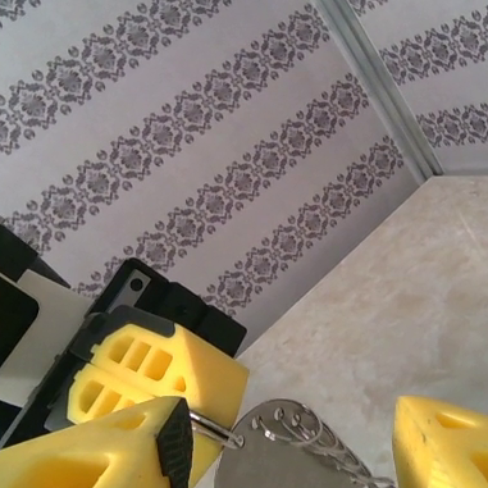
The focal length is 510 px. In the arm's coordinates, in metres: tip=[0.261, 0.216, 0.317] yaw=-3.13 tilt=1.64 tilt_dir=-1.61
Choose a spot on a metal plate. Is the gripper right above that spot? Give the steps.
Metal plate: at (290, 480)
Going straight down, the gripper lands: below the image
Offset right in the image ≈ -0.037 m
Offset up in the image ≈ 0.050 m
Image right, in the arm's axes = (cos(yaw), sin(yaw)) = (cos(-3.13), sin(-3.13)) = (-1.000, -0.012)
Image up, in the arm's axes = (-sin(yaw), cos(yaw)) = (0.012, -1.000)
Move = offset right * image right + offset up * image up = -0.037 * (-1.000, -0.012) + 0.050 * (0.012, -1.000) = (0.038, -0.050) m
New position = tip + move = (0.261, 0.216) + (0.038, -0.050) = (0.299, 0.166) m
Distance to move = sqrt(0.038^2 + (-0.050)^2) = 0.063 m
Lined up (within 0.02 m)? 0.063 >= 0.02, so no
